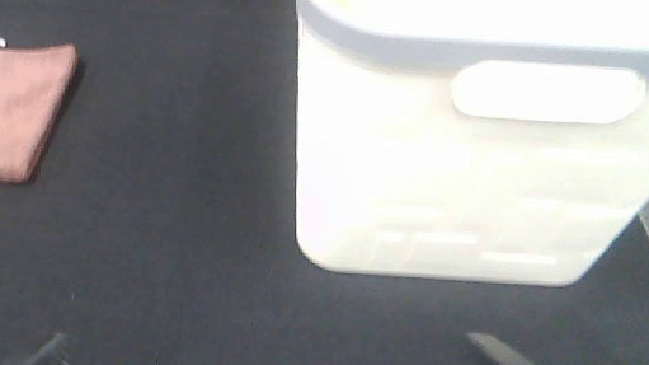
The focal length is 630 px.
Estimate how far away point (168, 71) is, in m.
0.626
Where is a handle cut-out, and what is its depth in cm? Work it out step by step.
Pixel: (548, 92)
Edges: (451, 87), (642, 98)
Apparent size = √((642 - 451)² + (98 - 87)²) = 191 px
Physical size ≈ 9.7 cm
Distance from the camera = focal length · physical size / apparent size = 630 · 9.7 / 191 = 32.0 cm
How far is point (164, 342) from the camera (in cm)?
42.9
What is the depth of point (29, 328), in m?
0.433
